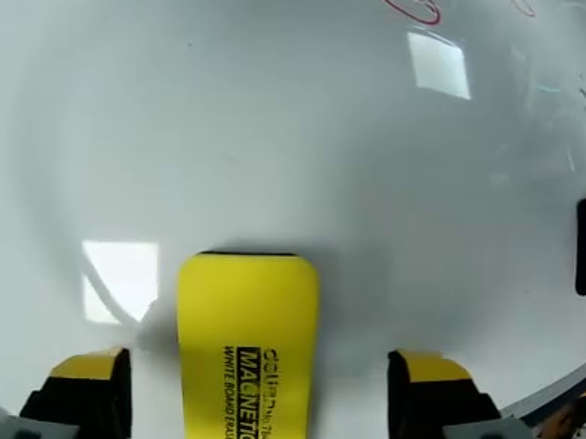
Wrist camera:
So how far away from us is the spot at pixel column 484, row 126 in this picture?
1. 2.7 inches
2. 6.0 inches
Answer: 2
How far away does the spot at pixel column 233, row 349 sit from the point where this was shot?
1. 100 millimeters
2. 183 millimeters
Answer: 1
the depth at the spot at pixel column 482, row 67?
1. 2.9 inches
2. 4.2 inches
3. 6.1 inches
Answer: 3
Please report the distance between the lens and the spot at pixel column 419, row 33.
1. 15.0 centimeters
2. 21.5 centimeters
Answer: 1
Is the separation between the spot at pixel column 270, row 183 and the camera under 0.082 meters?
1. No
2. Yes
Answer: 1
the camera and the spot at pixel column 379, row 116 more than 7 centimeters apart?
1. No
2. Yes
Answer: 2
